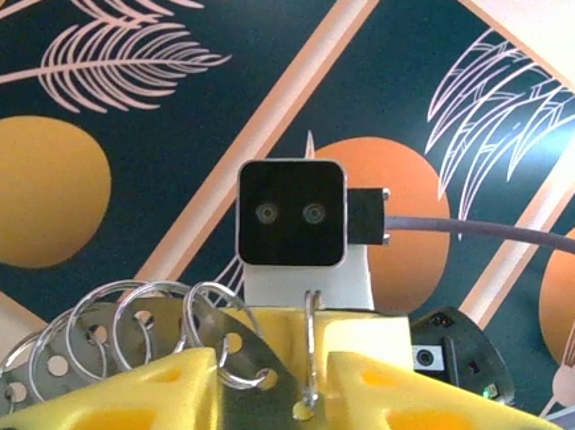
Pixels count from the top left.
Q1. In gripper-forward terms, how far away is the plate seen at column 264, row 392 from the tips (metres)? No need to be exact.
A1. 0.01 m more.

